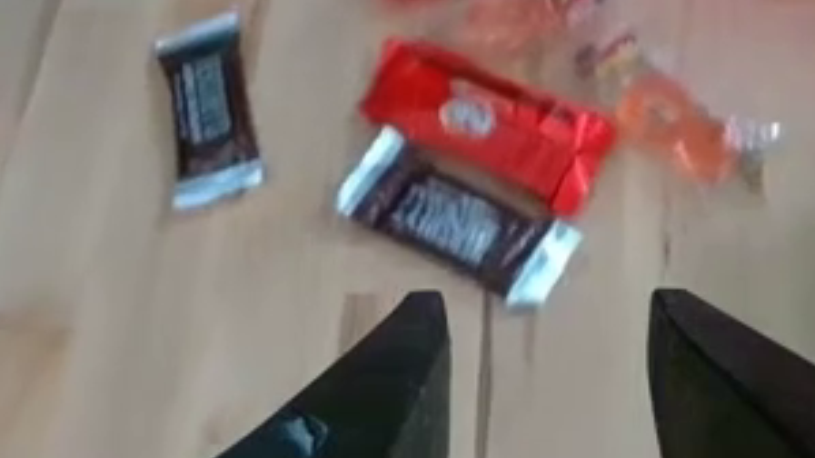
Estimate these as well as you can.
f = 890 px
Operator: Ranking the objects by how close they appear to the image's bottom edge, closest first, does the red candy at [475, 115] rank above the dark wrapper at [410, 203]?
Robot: no
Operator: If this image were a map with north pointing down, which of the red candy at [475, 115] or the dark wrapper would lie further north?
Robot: the dark wrapper
